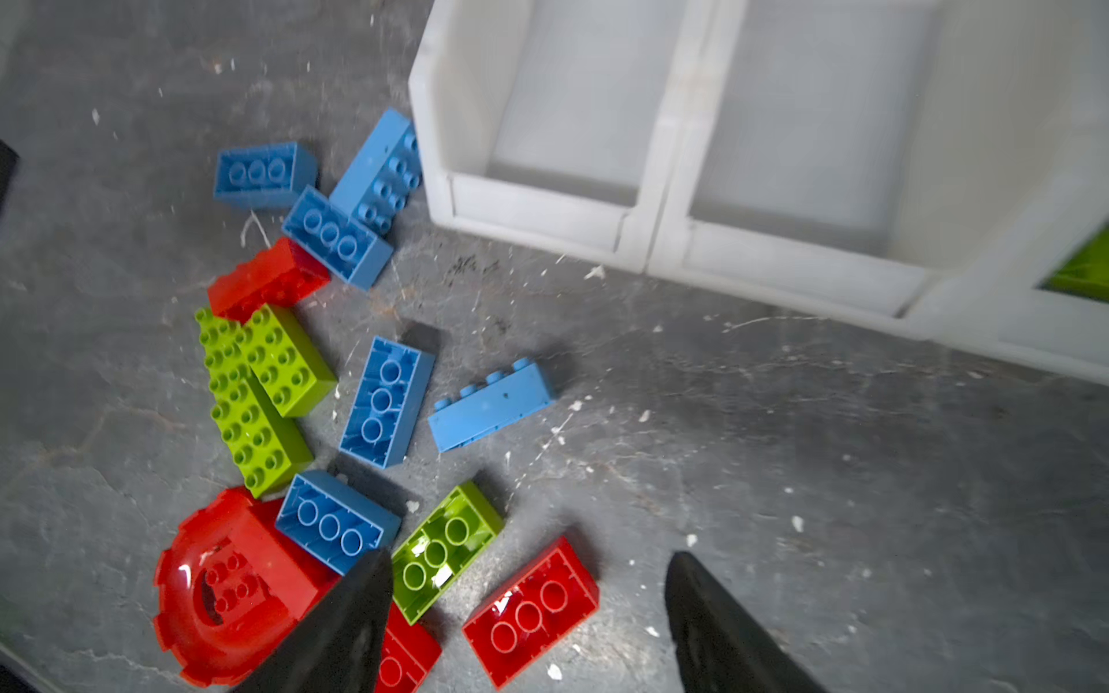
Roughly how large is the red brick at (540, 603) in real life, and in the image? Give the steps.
Actual size ≈ 6.7 cm
Edges: (477, 656), (585, 567)
Size in pixels = √((585 - 477)² + (656 - 567)²) = 140 px
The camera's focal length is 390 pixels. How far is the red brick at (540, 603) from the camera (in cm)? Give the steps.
Distance = focal length × actual size / size in pixels = 390 × 6.7 / 140 = 18.7 cm
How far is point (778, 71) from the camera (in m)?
0.213
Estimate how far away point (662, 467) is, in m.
0.205
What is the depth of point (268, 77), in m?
0.297
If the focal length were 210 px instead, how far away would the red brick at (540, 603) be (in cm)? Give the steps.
Distance = focal length × actual size / size in pixels = 210 × 6.7 / 140 = 10.1 cm
